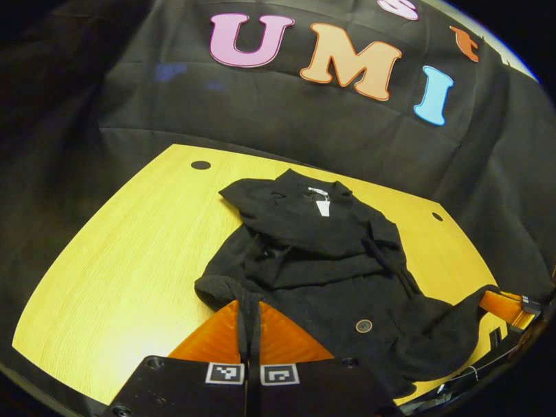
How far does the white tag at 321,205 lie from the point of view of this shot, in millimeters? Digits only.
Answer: 465
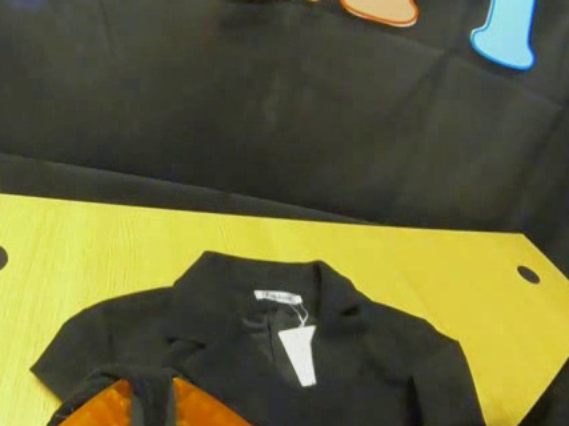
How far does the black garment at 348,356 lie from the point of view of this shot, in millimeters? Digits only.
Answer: 357
